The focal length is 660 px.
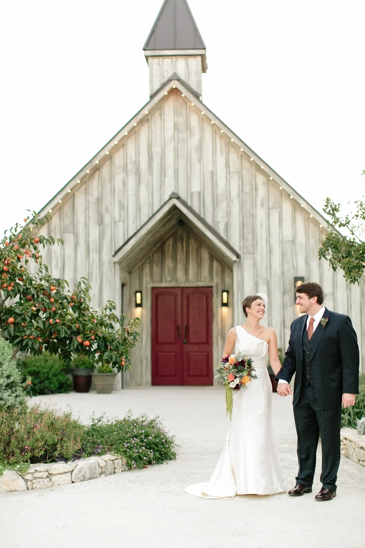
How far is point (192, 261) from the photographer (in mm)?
17109

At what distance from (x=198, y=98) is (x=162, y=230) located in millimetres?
3469

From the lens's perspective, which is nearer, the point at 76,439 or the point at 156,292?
the point at 76,439

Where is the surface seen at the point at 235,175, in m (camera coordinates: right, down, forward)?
(1.26, -2.36, 15.77)

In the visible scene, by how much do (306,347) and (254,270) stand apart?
946 centimetres

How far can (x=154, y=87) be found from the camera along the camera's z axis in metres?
17.3

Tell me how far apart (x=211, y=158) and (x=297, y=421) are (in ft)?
34.7

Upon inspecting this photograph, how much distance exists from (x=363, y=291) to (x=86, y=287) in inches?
342

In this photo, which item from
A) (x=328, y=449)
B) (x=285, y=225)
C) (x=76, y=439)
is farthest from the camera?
(x=285, y=225)

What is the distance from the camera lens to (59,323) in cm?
775

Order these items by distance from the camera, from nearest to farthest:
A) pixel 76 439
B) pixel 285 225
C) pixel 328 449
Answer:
1. pixel 328 449
2. pixel 76 439
3. pixel 285 225

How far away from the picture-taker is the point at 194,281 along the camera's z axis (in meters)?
17.1

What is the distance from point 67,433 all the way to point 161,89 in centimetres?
1072

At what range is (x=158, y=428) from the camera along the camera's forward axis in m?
8.06

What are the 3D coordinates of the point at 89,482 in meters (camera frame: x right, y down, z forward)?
(-0.94, 2.12, 6.69)

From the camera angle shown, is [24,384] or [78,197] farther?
[78,197]

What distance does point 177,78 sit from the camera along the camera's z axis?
16.0 meters

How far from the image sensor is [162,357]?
17.2 meters

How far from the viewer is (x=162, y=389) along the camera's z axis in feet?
53.3

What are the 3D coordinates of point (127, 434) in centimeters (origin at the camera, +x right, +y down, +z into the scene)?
(-65, 188, 773)

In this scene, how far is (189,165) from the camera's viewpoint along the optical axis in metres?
16.0

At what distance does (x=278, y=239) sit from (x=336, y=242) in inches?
99.2

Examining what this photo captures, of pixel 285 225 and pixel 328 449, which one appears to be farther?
pixel 285 225
